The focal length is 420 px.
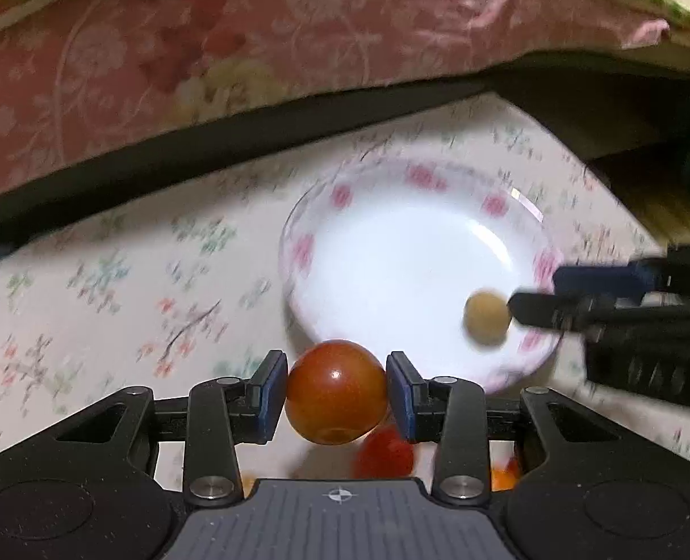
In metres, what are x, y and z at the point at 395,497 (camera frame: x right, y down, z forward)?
(0.008, 0.035, 0.062)

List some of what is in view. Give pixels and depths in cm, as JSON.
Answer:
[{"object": "plate", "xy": [420, 175], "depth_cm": 30.7}, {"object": "flowered cloth", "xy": [86, 310], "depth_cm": 24.4}, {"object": "round red-orange tomato", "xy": [335, 393], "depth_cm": 12.6}, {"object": "tan fruit", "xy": [485, 319], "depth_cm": 23.7}, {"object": "small red fruit", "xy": [387, 453], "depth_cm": 18.8}]

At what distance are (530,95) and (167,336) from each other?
0.441 metres

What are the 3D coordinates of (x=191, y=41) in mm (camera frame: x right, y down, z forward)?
(-108, -167, 252)

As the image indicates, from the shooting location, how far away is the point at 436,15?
310 millimetres

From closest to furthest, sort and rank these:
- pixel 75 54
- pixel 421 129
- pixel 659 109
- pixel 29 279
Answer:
pixel 75 54, pixel 29 279, pixel 421 129, pixel 659 109

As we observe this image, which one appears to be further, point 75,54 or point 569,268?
point 75,54

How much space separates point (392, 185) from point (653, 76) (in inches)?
22.85

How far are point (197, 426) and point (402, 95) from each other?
34.2cm

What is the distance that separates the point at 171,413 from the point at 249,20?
277 millimetres

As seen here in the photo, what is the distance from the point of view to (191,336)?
243mm

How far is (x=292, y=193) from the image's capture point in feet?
1.047

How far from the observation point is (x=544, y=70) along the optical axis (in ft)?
1.326

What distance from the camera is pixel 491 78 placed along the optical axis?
0.379 metres

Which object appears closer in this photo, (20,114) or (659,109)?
(20,114)

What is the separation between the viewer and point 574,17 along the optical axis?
360mm

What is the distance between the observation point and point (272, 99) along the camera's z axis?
30.0 centimetres

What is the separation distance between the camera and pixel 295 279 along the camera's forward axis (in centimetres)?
23.7
